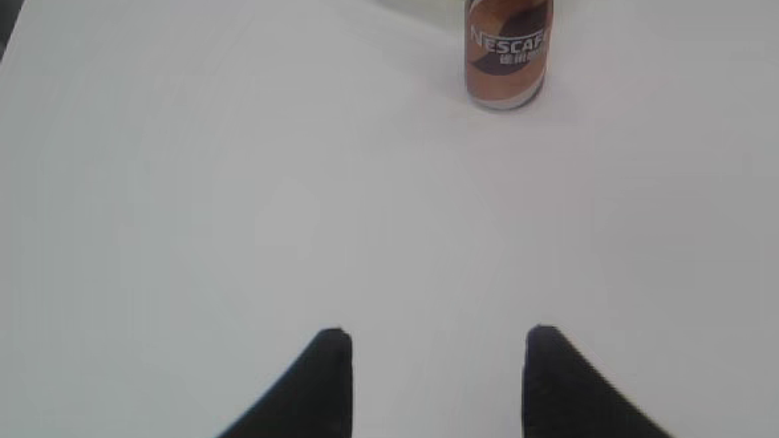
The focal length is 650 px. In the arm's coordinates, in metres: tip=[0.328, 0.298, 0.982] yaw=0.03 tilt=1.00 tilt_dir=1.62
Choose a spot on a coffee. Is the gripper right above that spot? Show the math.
Coffee: at (506, 24)
Spot straight below the gripper: below the image
Offset right in the image ≈ 0.042 m
Offset up in the image ≈ 0.287 m
Image right, in the arm's axes = (cos(yaw), sin(yaw)) = (cos(0.03), sin(0.03)) = (1.000, 0.030)
Image up, in the arm's axes = (-sin(yaw), cos(yaw)) = (-0.030, 1.000)
Move = offset right × image right + offset up × image up = 0.042 × (1.000, 0.030) + 0.287 × (-0.030, 1.000) = (0.033, 0.288) m
Goal = tip + move = (0.328, 0.298) + (0.033, 0.288) = (0.361, 0.586) m
Length of the move = √(0.033² + 0.288²) = 0.290 m
Lined up (within 0.02 m)? 0.290 ≥ 0.02, so no
